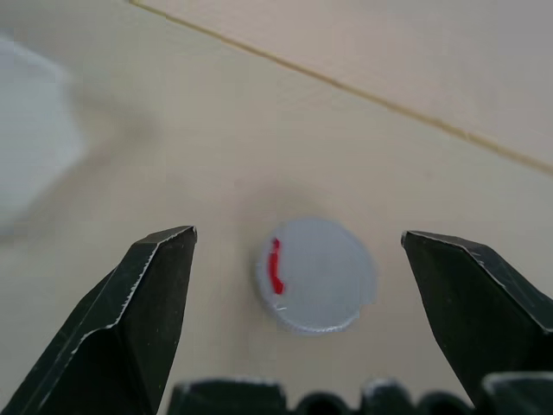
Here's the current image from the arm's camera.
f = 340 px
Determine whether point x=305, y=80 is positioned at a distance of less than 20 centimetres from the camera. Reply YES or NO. NO
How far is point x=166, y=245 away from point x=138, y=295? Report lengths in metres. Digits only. 0.016
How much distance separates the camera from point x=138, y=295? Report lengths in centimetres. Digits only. 6.3
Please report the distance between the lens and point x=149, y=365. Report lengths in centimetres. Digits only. 6.6
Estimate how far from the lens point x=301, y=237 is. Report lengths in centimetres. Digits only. 15.9
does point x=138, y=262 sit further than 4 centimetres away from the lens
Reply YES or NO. YES
